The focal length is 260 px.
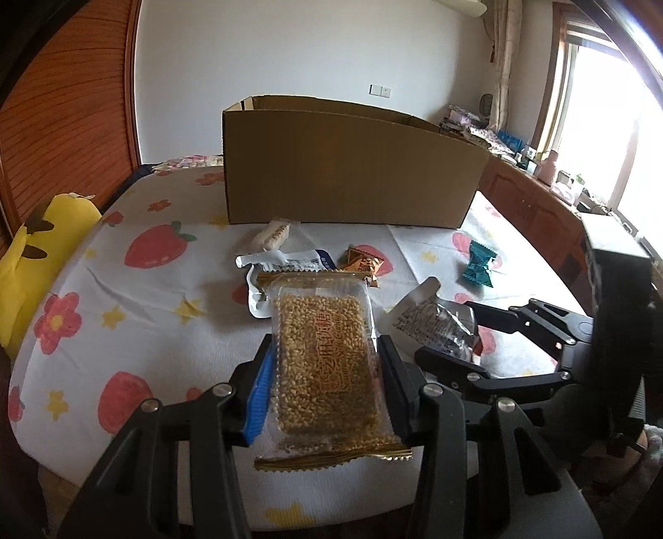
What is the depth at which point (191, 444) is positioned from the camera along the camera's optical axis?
1.90 inches

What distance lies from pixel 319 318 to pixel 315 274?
29 mm

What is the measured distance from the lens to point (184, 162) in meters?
0.94

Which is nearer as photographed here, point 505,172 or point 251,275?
point 251,275

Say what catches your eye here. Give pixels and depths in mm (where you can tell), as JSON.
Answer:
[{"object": "open brown cardboard box", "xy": [352, 174], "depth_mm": 240}, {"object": "yellow plush", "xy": [37, 249]}]

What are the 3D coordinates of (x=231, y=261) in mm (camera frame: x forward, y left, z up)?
(209, 86, 7)

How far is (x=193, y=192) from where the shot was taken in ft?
0.99

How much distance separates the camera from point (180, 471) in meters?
0.08

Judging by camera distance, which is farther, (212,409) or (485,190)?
(485,190)

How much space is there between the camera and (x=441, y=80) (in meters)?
1.50

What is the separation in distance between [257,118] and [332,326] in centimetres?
18.0

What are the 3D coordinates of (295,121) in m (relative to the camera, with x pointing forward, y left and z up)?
(0.191, 0.031, 0.127)

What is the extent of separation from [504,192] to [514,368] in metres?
1.52

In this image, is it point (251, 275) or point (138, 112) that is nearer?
point (251, 275)

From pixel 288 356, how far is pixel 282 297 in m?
0.03

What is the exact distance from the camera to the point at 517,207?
3.838ft

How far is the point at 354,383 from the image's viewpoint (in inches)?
3.93

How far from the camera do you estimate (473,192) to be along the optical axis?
11.03 inches
